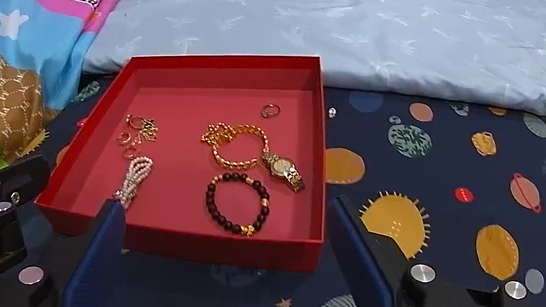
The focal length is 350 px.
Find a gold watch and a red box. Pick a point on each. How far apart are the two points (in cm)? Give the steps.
Gold watch: at (279, 166), depth: about 31.9 cm
Red box: at (185, 92), depth: about 44.5 cm
Offset across the image: about 12.8 cm
Depth offset = 44.5 - 31.9 = 12.6 cm
Total distance = sqrt(offset across the image^2 + depth offset^2) = sqrt(12.8^2 + 12.6^2) = 18.0 cm
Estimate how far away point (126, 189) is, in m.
0.31
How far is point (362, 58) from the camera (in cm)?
40.7
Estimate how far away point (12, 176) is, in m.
0.14
